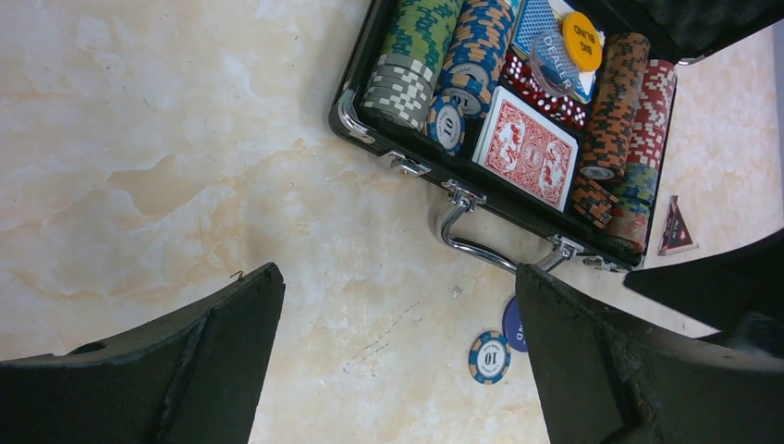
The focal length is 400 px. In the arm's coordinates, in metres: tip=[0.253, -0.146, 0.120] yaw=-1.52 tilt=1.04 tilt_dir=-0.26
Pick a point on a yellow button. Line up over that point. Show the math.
Yellow button: pixel (581, 36)
Going straight down, the gripper lands at: (318, 269)
Gap right in the picture ≈ 0.198 m
Gap up in the picture ≈ 0.182 m
Picture right, in the arm's axes = (cos(yaw), sin(yaw)) = (cos(-1.52), sin(-1.52)) = (0.051, -0.999)
Picture up, in the arm's axes = (-sin(yaw), cos(yaw)) = (0.999, 0.051)
Move = gap right * picture right + gap up * picture up = 0.198 * (0.051, -0.999) + 0.182 * (0.999, 0.051) = (0.192, -0.189) m
New position = tip + move = (0.253, -0.146) + (0.192, -0.189) = (0.445, -0.335) m
Distance to move = sqrt(0.192^2 + (-0.189)^2) = 0.269 m
Lined up to begin with (within 0.02 m)? 0.269 >= 0.02, so no
